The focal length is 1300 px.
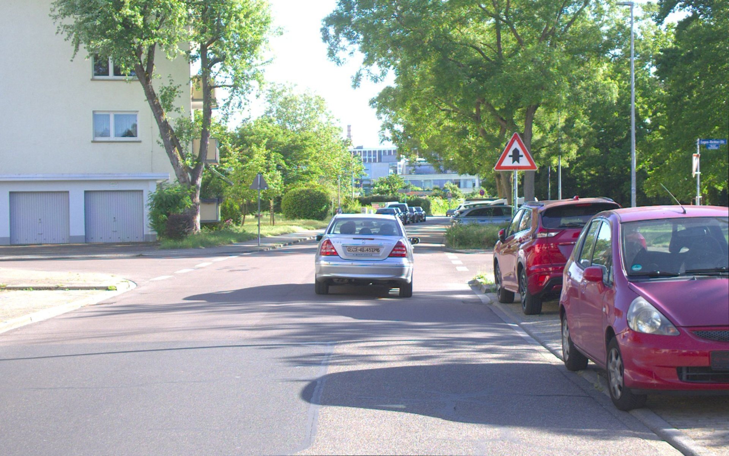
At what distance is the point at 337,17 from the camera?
4944 centimetres

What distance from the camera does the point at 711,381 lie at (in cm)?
930

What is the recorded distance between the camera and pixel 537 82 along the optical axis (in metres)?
46.9

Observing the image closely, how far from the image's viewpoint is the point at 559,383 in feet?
38.3

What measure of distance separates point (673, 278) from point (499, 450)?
3796 millimetres

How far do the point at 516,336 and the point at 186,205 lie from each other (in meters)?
35.6

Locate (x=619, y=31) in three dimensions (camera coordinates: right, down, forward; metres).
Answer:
(10.69, -7.92, 54.15)

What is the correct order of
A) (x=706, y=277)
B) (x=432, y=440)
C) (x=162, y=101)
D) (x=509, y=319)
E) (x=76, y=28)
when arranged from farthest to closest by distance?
(x=76, y=28) → (x=162, y=101) → (x=509, y=319) → (x=706, y=277) → (x=432, y=440)

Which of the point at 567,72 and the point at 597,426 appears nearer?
the point at 597,426

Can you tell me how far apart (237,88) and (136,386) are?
45.7 metres

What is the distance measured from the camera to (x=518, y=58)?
54.5 meters

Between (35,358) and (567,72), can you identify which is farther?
(567,72)

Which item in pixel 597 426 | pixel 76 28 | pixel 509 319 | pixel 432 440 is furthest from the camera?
pixel 76 28

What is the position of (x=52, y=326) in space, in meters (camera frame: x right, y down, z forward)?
(-4.35, 1.44, 18.31)

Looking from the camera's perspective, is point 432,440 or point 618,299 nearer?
point 432,440

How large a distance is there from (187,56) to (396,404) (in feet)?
144

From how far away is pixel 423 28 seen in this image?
4590cm

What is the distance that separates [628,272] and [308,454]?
3283 mm

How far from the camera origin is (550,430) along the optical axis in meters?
9.11

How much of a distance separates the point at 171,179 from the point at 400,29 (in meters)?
12.4

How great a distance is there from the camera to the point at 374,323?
17.5 m

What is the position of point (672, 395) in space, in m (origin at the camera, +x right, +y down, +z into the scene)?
(2.23, 1.22, 9.34)

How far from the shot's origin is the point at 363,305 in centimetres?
2053
